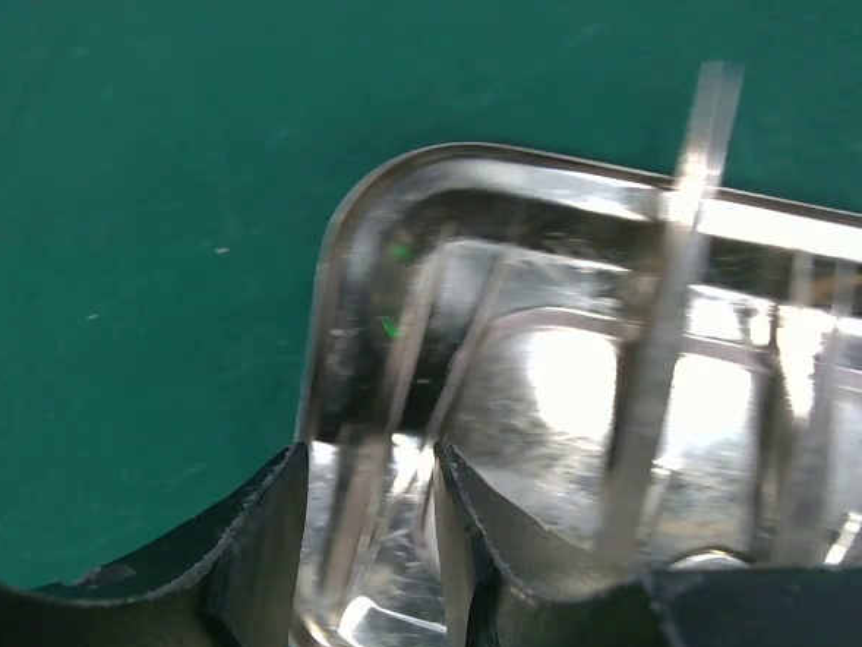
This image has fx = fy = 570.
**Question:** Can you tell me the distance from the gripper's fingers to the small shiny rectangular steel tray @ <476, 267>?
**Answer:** 5.4 centimetres.

